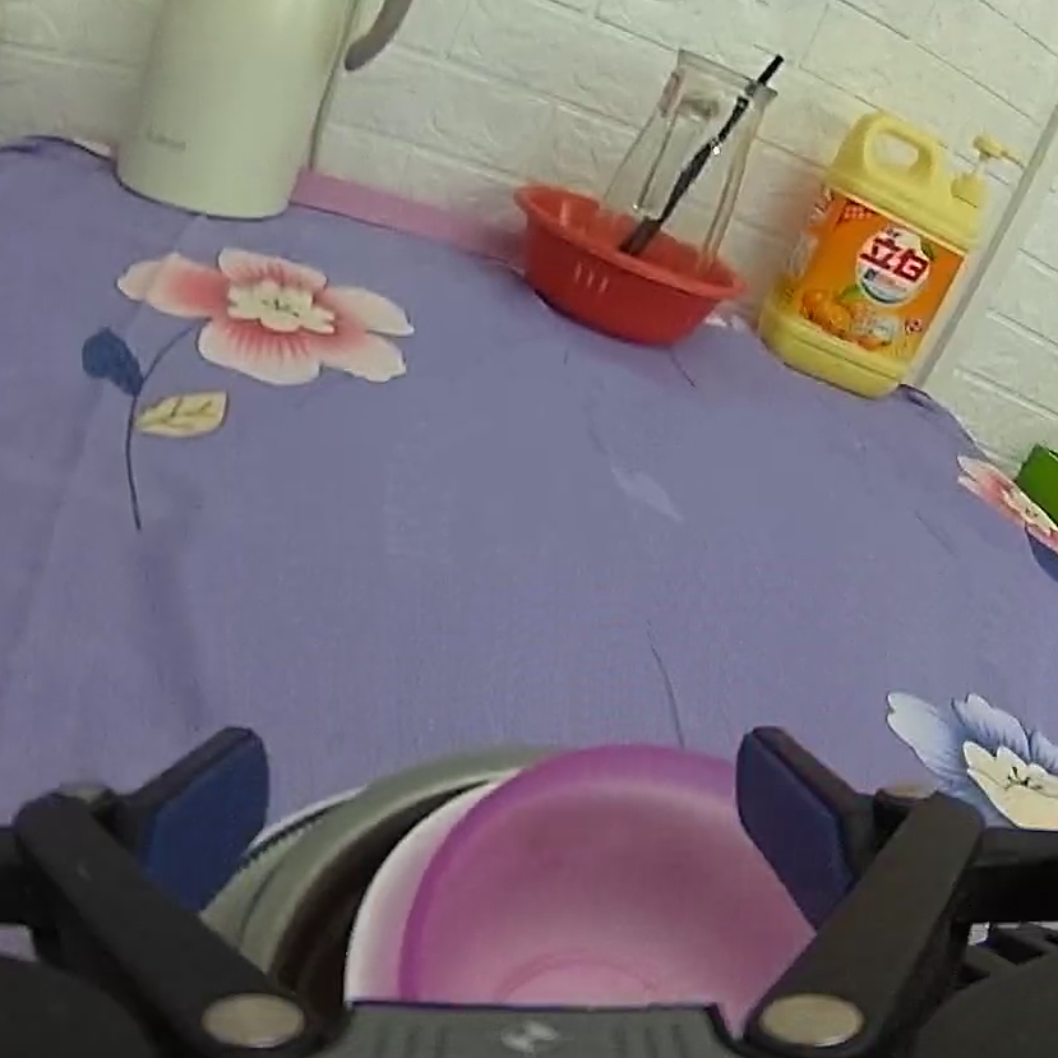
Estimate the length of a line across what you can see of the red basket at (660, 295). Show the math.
True span ≈ 13.8 cm
Edge pixels: (527, 229), (703, 318)
Apparent span = √((703 - 527)² + (318 - 229)²) = 197 px
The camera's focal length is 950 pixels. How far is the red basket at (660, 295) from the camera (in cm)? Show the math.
Distance from the camera = focal length · true span / apparent span = 950 · 13.8 / 197 = 66.5 cm
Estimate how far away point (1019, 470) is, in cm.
106.0
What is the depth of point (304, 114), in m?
0.581
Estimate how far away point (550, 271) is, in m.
0.645
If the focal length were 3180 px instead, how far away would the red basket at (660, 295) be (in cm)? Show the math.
Distance from the camera = focal length · true span / apparent span = 3180 · 13.8 / 197 = 222.8 cm
